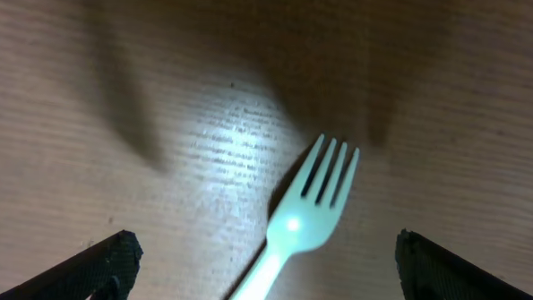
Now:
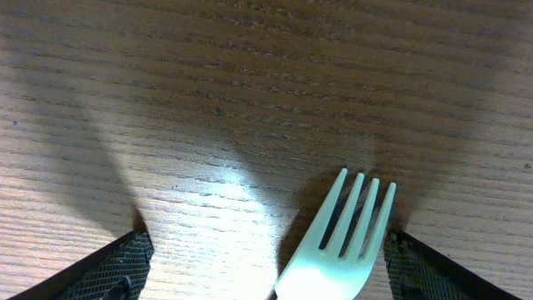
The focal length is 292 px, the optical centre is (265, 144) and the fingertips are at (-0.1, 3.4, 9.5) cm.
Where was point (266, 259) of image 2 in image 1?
[259, 208]
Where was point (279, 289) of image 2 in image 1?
[268, 233]
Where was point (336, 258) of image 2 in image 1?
[313, 204]
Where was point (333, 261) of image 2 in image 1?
[311, 206]
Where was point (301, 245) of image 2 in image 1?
[286, 194]
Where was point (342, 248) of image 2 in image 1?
[318, 196]
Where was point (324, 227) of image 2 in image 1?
[305, 179]
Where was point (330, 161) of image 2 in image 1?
[311, 128]
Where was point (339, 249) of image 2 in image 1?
[316, 197]
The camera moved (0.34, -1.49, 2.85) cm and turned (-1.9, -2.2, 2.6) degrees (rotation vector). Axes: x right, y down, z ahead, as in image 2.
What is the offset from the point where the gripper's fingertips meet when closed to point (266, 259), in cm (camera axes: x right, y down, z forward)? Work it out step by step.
Same point in image 1: (259, 208)
Lens distortion: small
Corrected for the turn = (259, 208) rotated by (1.9, 2.2, -2.6) degrees = (273, 198)
Shift in y = 198 - 259 = -61 px
Pixels from centre = 198 - 144 = 54 px
Depth = (focal length · move down - pixels from centre · move ahead) / shift = (292 · (-1.49) - 54 · 2.85) / (-61) = (-435.08 - 153.9) / (-61) = -588.98 / (-61) = 9.7 cm
Right of the camera = (x - centre x) · depth / focal length = (266 - 265) · 9.7 / 292 = 0.0 cm
Down from the camera = (y - centre y) · depth / focal length = (259 - 144) · 9.7 / 292 = 3.8 cm
From the fingertips = (right, down, depth) - fingertips = (0.0, 3.8, 9.7) - (-0.1, 3.4, 9.5) = (0.1, 0.4, 0.2) cm
Would the fingertips close on that exact spot? yes
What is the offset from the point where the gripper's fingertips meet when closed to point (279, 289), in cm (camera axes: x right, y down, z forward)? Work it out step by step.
Same point in image 1: (268, 233)
Lens distortion: small
Corrected for the turn = (268, 233) rotated by (1.9, 2.2, -2.6) degrees = (283, 222)
Shift in y = 222 - 289 = -67 px
Pixels from centre = 222 - 144 = 78 px
Depth = (focal length · move down - pixels from centre · move ahead) / shift = (292 · (-1.49) - 78 · 2.85) / (-67) = (-435.08 - 222.3) / (-67) = -657.38 / (-67) = 9.8 cm
Right of the camera = (x - centre x) · depth / focal length = (279 - 265) · 9.8 / 292 = 0.5 cm
Down from the camera = (y - centre y) · depth / focal length = (289 - 144) · 9.8 / 292 = 4.9 cm
From the fingertips = (right, down, depth) - fingertips = (0.5, 4.9, 9.8) - (-0.1, 3.4, 9.5) = (0.6, 1.5, 0.3) cm
Would the fingertips close on that exact spot? maybe
